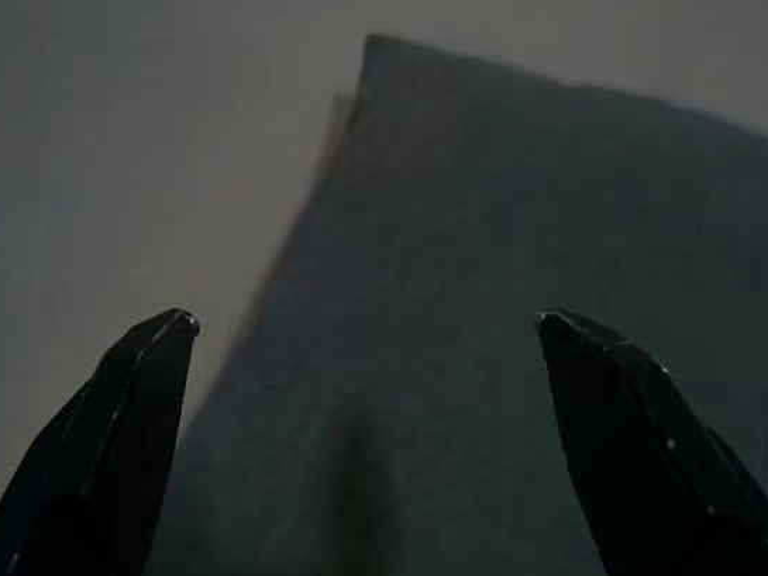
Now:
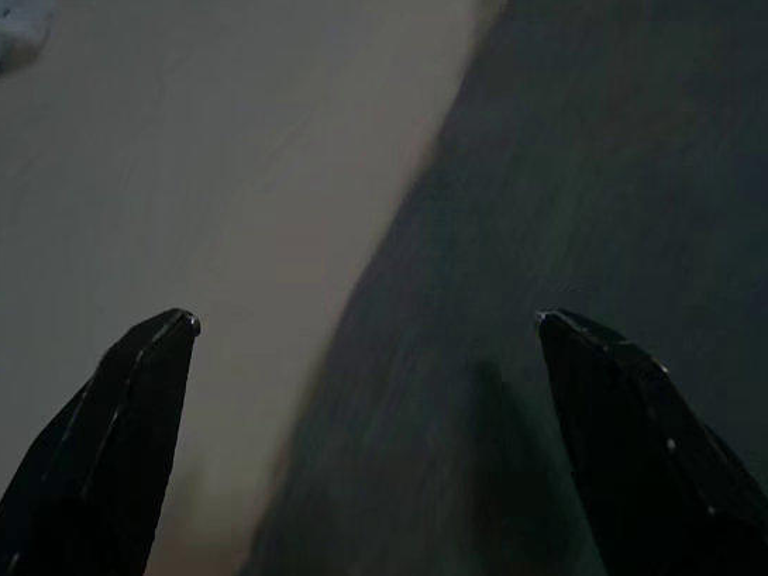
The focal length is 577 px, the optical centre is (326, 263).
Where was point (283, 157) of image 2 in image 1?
[151, 251]
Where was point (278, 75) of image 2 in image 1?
[152, 155]
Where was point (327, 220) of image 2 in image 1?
hidden
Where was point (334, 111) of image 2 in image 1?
[200, 206]
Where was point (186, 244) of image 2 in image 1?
[57, 336]
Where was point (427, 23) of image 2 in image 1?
[291, 119]
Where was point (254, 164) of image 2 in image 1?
[123, 255]
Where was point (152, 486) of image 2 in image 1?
on the gripper
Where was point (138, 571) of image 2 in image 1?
on the gripper
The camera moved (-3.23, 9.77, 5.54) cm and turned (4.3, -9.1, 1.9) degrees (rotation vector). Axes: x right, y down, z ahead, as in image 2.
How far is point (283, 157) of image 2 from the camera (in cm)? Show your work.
In image 1: (151, 251)
Lens distortion: small
With the camera's turn undone = (151, 251) rotated by (-4.3, 9.1, -1.9) degrees = (247, 298)
Disparity in y = 298 - 157 = 141 px
Pixels from centre = 298 - 263 = 35 px
Depth = (focal length · move down - pixels from centre · move ahead) / disparity = (577 · 9.77 - 35 · 5.54) / 141 = (5637.29 - 193.9) / 141 = 5443.39 / 141 = 38.6 cm
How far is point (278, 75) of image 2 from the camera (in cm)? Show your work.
In image 1: (152, 155)
Lens distortion: small
With the camera's turn undone = (152, 155) rotated by (-4.3, 9.1, -1.9) degrees = (247, 206)
Disparity in y = 206 - 75 = 131 px
Pixels from centre = 206 - 263 = -57 px
Depth = (focal length · move down - pixels from centre · move ahead) / disparity = (577 · 9.77 - (-57) · 5.54) / 131 = (5637.29 - (-315.78)) / 131 = 5953.07 / 131 = 45.4 cm
